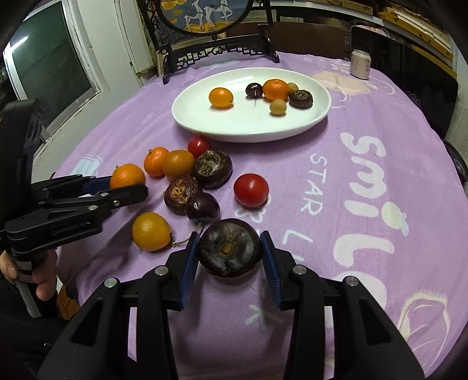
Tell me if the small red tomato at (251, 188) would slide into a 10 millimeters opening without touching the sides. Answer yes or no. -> no
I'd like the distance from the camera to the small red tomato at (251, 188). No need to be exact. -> about 153 millimeters
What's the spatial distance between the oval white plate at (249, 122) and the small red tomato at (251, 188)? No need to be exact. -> about 133 millimeters
